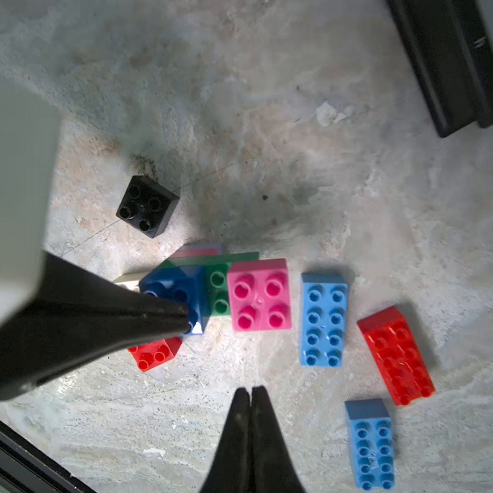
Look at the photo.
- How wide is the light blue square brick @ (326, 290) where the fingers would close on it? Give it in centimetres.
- Approximately 3.1 cm.
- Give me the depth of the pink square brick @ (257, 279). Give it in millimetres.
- Close to 139 mm.
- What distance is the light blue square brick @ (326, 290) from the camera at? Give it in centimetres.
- It's about 19.9 cm away.
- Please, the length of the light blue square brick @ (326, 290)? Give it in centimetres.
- Looks like 6.6 cm.
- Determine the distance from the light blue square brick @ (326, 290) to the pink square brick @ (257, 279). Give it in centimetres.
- Just about 8.0 cm.
